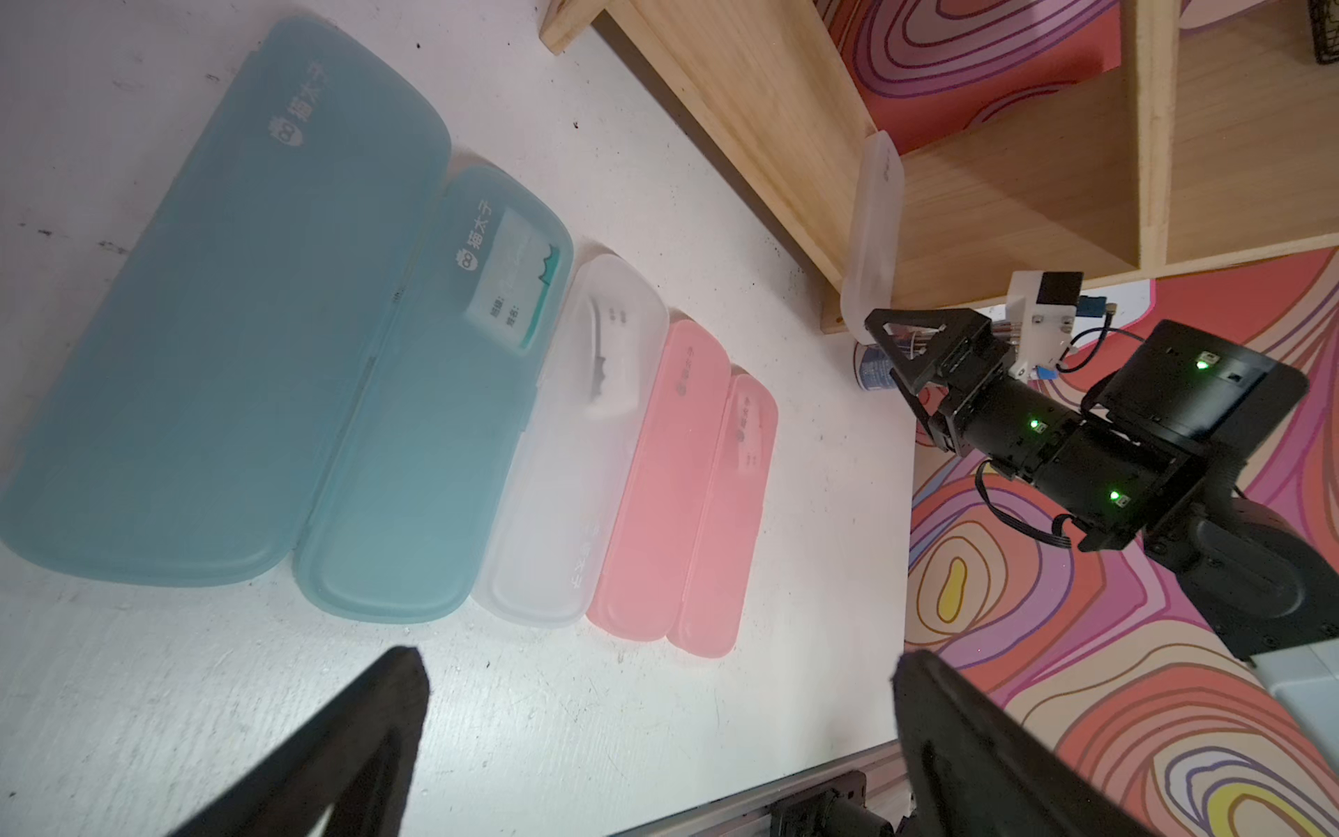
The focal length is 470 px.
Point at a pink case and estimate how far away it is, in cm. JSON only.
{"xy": [639, 591], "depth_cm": 31.6}
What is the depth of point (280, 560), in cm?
17.8
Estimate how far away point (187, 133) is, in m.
0.179
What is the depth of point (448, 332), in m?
0.228
